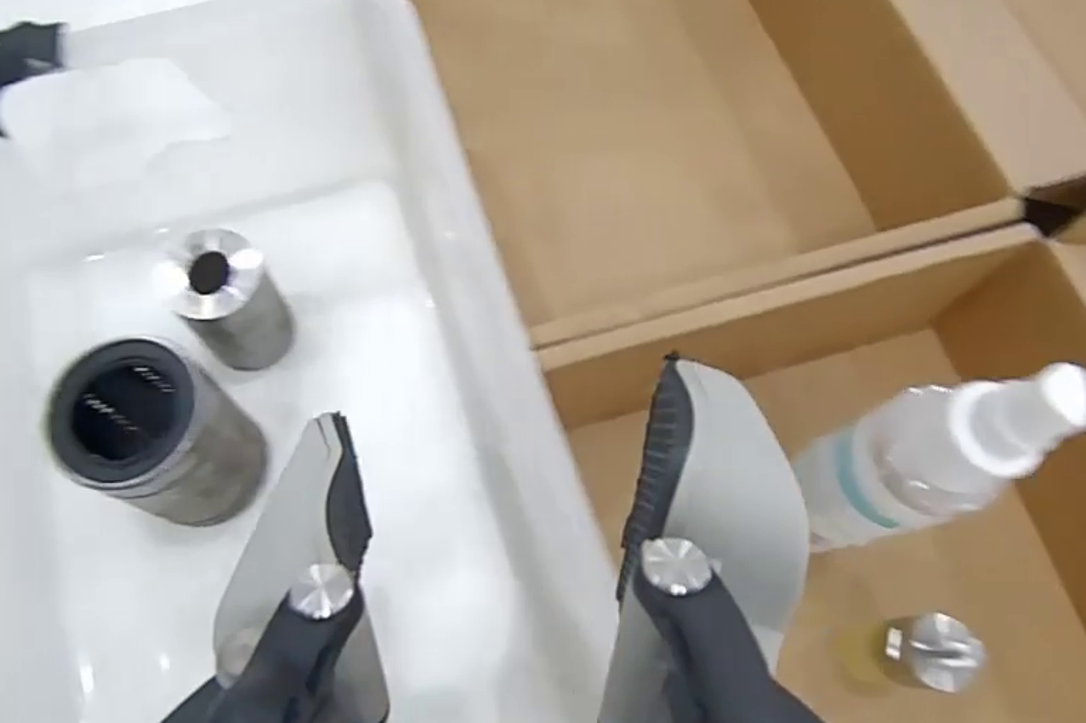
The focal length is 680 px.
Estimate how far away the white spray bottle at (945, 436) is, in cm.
19.2
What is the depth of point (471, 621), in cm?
26.3
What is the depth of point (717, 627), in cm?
8.3
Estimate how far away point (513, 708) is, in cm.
25.4
